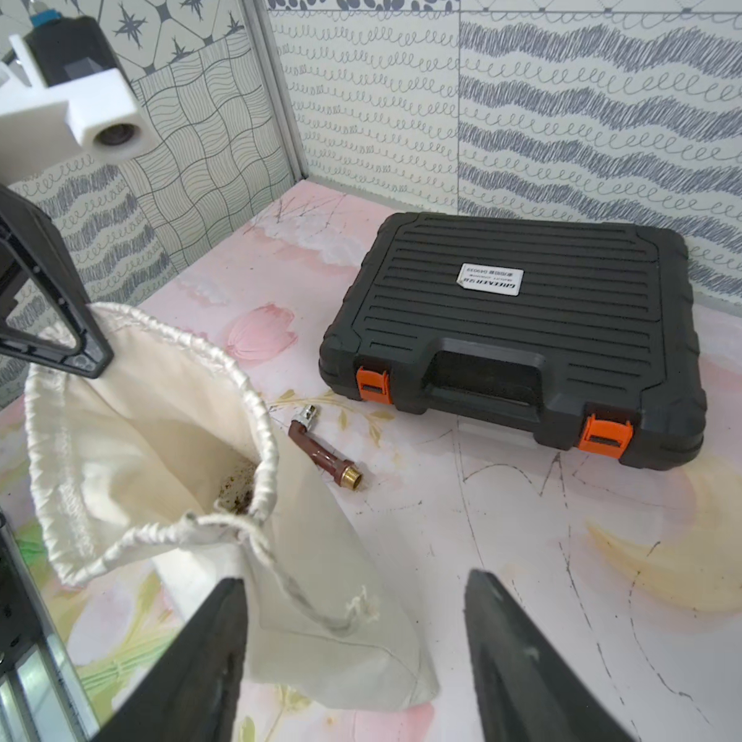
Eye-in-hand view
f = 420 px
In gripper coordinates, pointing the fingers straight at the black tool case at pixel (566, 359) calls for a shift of 20cm right and 9cm down.
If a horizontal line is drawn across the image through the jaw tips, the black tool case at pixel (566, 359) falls above it.
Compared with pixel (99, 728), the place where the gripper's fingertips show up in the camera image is higher.
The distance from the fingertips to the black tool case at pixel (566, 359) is 37cm.
